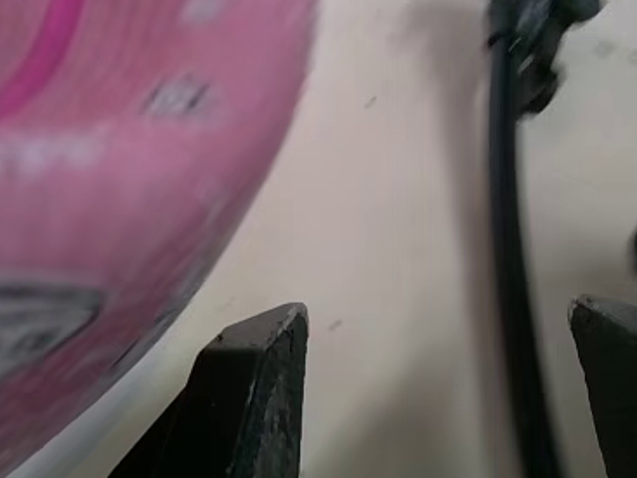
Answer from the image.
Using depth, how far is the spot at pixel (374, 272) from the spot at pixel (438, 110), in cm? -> 4.2 cm
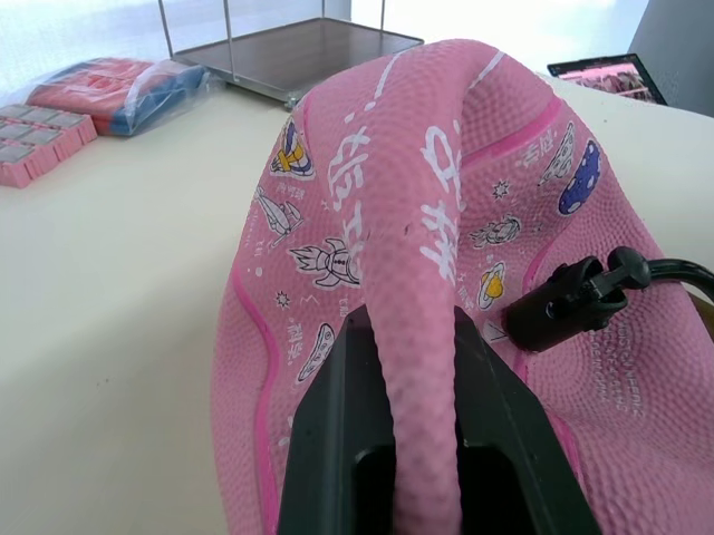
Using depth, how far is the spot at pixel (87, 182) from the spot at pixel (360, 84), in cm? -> 30.9 cm
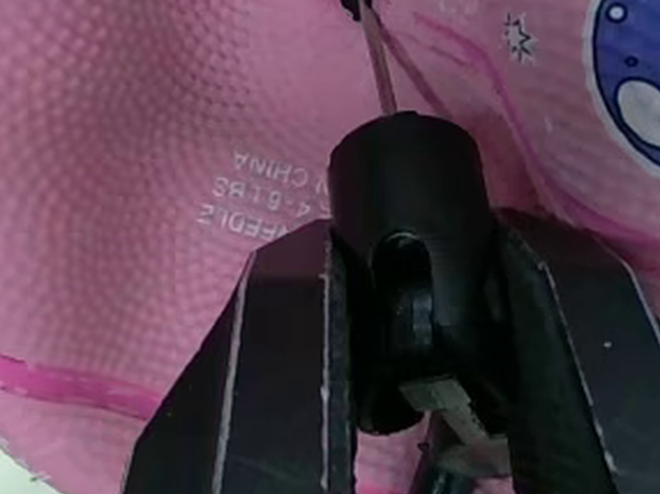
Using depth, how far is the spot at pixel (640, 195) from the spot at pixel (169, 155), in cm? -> 6.5 cm
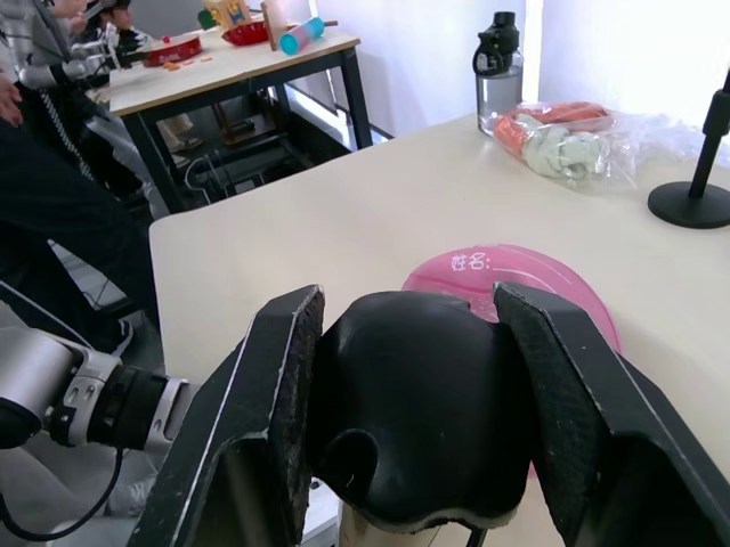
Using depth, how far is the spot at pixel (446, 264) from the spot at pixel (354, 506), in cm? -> 30.6 cm
